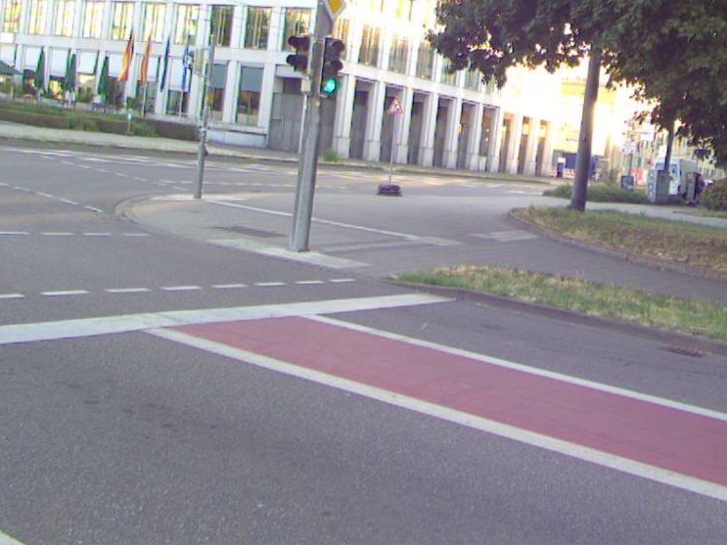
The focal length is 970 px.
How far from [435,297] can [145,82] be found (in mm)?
61523

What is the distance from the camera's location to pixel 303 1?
226 feet

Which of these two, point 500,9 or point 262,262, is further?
point 500,9

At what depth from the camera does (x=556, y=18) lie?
53.8 ft

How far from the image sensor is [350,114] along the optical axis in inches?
2847

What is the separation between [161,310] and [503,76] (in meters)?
11.1

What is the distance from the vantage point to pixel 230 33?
7323cm

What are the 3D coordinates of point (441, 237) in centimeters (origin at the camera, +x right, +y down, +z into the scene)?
(151, -65, 1841)

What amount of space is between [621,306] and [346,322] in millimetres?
4109

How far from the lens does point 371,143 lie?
245ft

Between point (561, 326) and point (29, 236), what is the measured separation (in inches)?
283

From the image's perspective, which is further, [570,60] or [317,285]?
[570,60]

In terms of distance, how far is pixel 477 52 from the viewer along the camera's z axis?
1857 centimetres

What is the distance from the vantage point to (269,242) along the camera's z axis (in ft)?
52.1

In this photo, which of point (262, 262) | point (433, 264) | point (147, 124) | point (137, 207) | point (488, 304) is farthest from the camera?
point (147, 124)

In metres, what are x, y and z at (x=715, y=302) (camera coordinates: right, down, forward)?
(5.04, 0.43, 13.46)

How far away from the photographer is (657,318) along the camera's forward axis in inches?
441

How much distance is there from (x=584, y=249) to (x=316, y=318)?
10458 millimetres

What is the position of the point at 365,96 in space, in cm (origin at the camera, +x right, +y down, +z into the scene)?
(25, -1404, 7937)

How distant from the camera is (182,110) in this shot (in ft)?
223

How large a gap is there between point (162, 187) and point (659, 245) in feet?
39.0

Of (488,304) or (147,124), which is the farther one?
(147,124)

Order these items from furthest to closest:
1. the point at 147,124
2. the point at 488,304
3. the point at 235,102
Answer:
the point at 235,102 > the point at 147,124 > the point at 488,304
